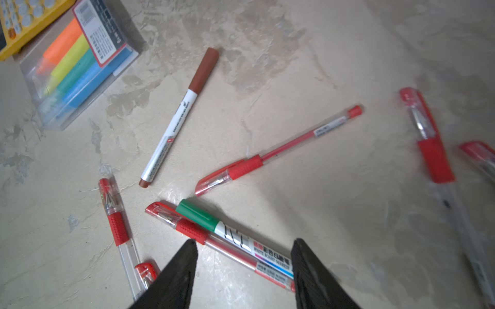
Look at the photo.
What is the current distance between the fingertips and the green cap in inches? 3.1
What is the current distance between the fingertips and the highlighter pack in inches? 10.5
